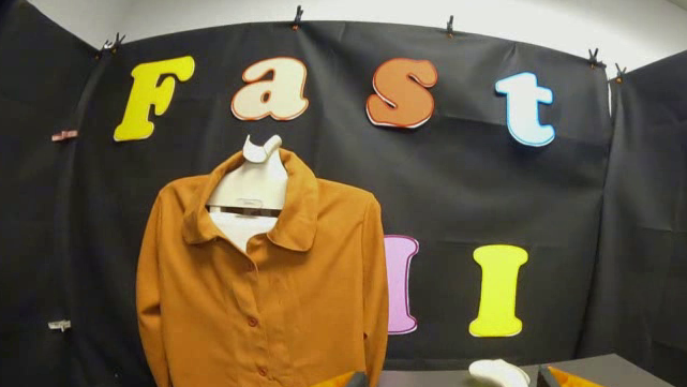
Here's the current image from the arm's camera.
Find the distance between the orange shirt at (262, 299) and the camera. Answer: 0.51 metres
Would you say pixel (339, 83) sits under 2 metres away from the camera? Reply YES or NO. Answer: YES
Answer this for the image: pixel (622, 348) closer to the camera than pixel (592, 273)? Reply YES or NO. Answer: YES
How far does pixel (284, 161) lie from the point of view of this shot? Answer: 0.59 metres
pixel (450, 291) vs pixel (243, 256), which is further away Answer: pixel (450, 291)
